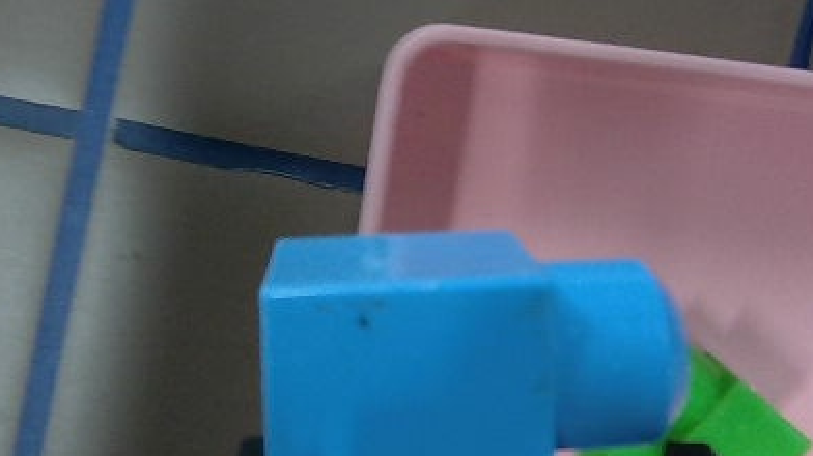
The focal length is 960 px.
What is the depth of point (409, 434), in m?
0.122
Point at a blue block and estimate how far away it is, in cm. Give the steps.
Pixel: (419, 380)
Edges: (266, 431), (662, 431)
Apparent size = 662 - 266 = 396 px
Actual size ≈ 5.4 cm
Distance = focal length * actual size / apparent size = 960 * 5.4 / 396 = 13.1 cm
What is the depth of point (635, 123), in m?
0.348
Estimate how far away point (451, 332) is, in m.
0.122
